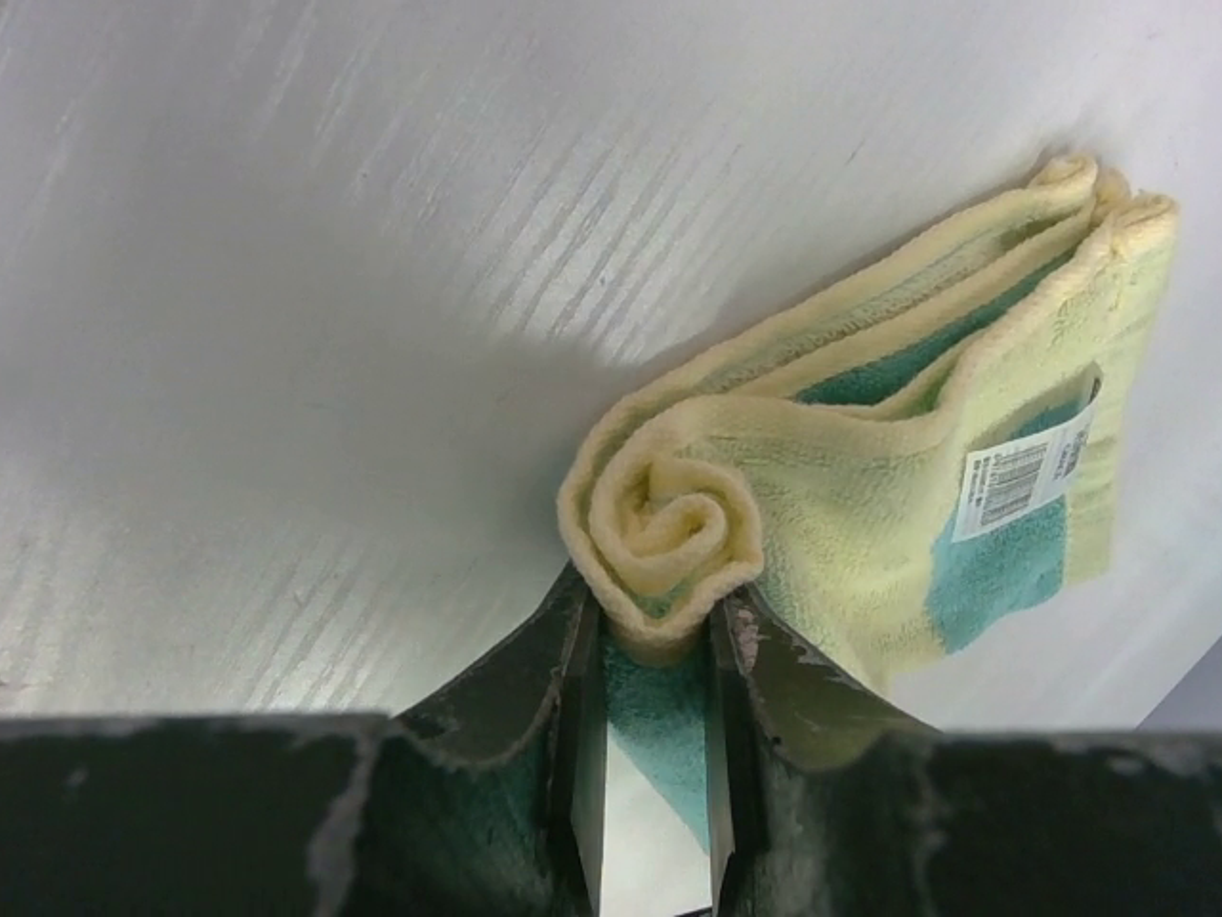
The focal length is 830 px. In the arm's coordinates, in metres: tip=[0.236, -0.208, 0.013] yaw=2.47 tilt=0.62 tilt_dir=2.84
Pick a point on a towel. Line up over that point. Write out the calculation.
Towel: at (770, 472)
Where the gripper would land: (632, 537)
Error right in the image ~ 0.020 m
Error up in the image ~ 0.016 m
Image right, in the arm's axes = (cos(yaw), sin(yaw)) = (cos(2.47), sin(2.47)) = (-0.783, 0.622)
Image up, in the arm's axes = (-sin(yaw), cos(yaw)) = (-0.622, -0.783)
Move = error right * image right + error up * image up = 0.020 * (-0.783, 0.622) + 0.016 * (-0.622, -0.783) = (-0.026, 0.000) m
Goal = tip + move = (0.236, -0.208) + (-0.026, 0.000) = (0.210, -0.208) m
Length of the move = sqrt((-0.026)**2 + 0.000**2) = 0.026 m
Lined up already (within 0.02 m)? 0.026 >= 0.02, so no
